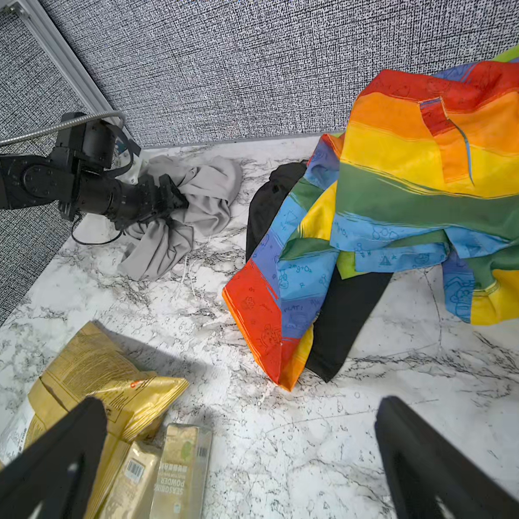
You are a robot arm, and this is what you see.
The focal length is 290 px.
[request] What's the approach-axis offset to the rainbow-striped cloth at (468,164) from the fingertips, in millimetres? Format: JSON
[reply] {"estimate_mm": 242}
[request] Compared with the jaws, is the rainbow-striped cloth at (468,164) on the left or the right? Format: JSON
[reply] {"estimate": "right"}
